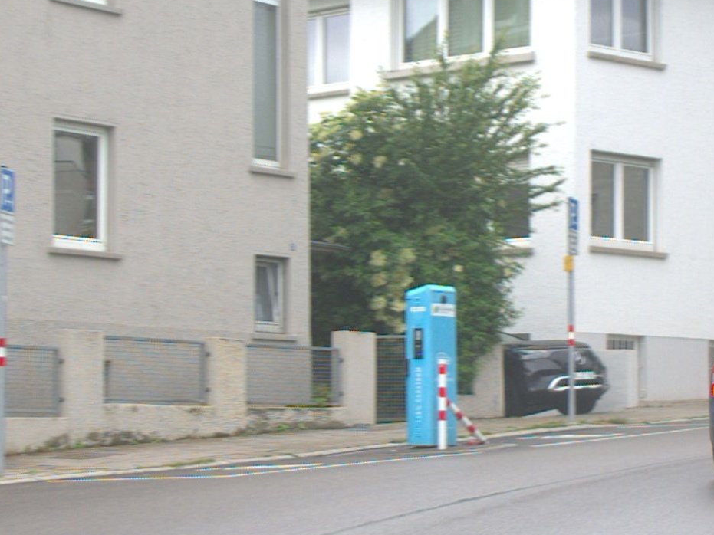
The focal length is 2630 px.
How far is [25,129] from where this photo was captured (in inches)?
1192

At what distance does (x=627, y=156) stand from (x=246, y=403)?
11.3m

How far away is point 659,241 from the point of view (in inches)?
1646

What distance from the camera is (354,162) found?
124 feet

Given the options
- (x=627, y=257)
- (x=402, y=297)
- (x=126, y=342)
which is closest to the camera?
(x=126, y=342)

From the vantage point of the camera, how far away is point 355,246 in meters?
36.2

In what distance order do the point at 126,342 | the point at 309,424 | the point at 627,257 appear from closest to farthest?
the point at 126,342
the point at 309,424
the point at 627,257

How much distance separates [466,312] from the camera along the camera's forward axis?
95.8 feet

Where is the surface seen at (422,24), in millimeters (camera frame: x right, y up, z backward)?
(1071, 3971, -43468)

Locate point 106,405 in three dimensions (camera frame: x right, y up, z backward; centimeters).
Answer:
(-285, -157, -2984)

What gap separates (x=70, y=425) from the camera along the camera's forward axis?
96.0 feet

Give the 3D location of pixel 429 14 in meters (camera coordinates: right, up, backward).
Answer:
(1.19, 4.15, -43.53)

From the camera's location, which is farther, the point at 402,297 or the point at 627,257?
the point at 627,257

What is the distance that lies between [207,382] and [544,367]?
245 inches

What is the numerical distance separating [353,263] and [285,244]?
130 inches

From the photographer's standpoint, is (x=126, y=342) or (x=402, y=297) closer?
(x=126, y=342)

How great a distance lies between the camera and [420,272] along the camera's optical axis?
35.9 meters

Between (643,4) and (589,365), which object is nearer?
(589,365)

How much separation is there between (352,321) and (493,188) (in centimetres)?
305

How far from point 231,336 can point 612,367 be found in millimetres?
6977

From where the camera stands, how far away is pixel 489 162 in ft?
120

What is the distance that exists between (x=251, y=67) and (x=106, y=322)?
4482 mm

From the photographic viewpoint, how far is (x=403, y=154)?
37.1m
